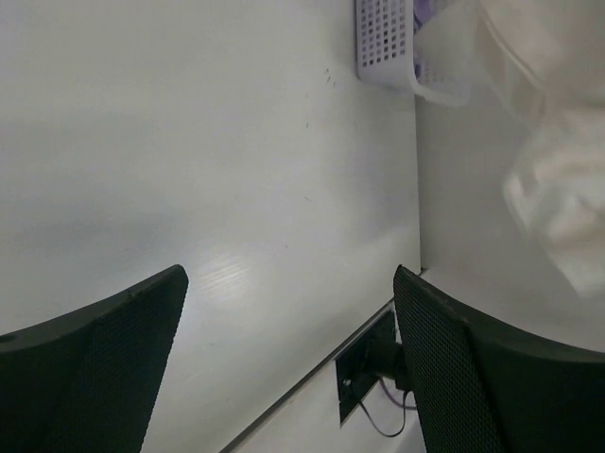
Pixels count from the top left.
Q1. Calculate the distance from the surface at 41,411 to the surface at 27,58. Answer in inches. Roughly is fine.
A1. 11 inches

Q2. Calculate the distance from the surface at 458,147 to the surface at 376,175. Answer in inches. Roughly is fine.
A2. 9 inches

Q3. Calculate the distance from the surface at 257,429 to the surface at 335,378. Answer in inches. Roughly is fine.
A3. 6 inches

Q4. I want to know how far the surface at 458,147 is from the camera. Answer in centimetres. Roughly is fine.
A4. 74 centimetres

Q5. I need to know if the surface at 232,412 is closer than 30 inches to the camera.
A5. Yes

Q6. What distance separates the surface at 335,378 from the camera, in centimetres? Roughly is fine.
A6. 57 centimetres

